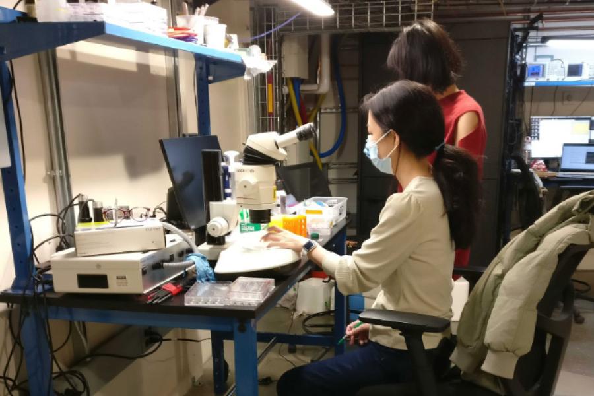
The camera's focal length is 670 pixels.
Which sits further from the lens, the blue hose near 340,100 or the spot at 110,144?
The blue hose near 340,100.

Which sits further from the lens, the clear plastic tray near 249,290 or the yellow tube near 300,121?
The yellow tube.

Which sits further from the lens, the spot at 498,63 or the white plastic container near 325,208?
The spot at 498,63.

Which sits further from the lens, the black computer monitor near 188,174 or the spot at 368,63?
The spot at 368,63.

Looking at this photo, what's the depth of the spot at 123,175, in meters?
2.414 meters.

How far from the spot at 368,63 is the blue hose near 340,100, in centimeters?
59.2 centimeters.

